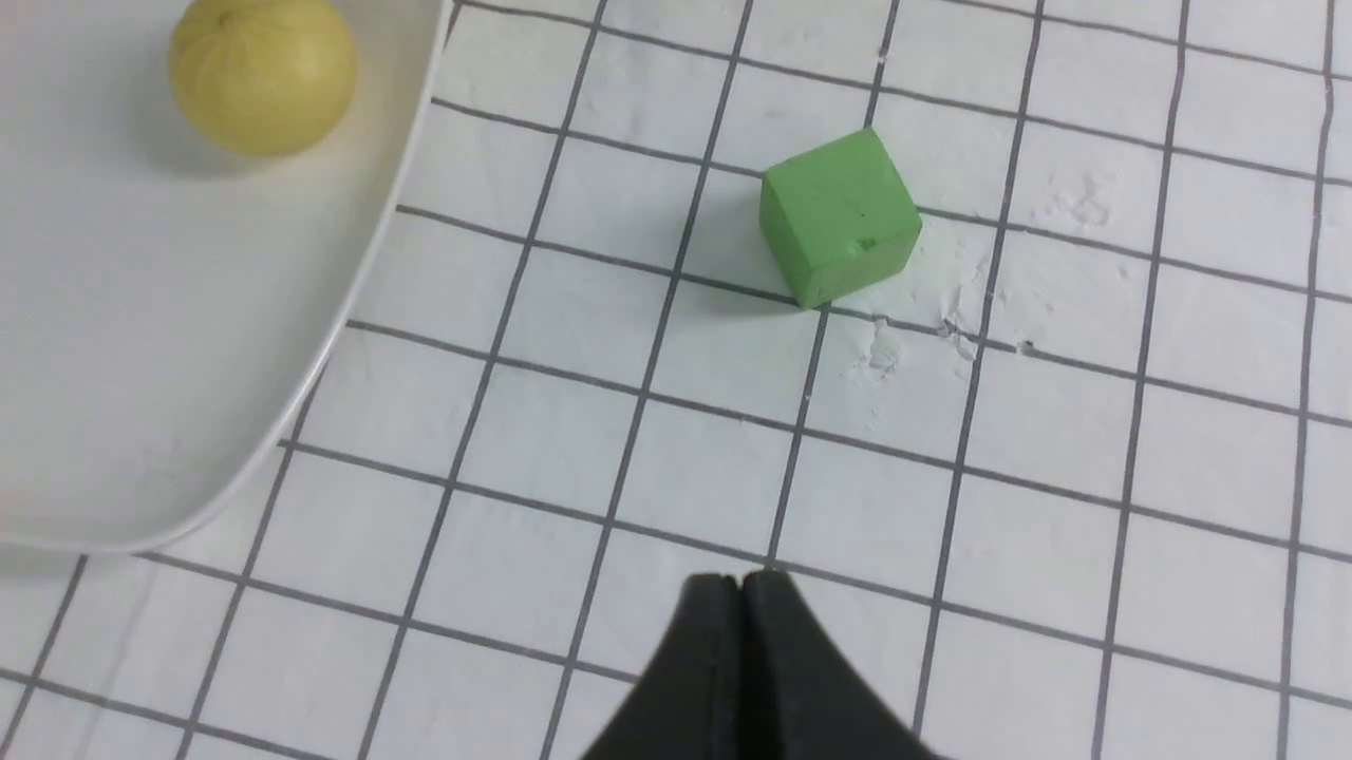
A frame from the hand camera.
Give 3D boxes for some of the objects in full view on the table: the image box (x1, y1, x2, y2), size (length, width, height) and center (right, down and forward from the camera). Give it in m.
1. green cube: [759, 128, 922, 308]; [0.038, 0.037, 0.038]; [0.047, -0.044, 0.290] m

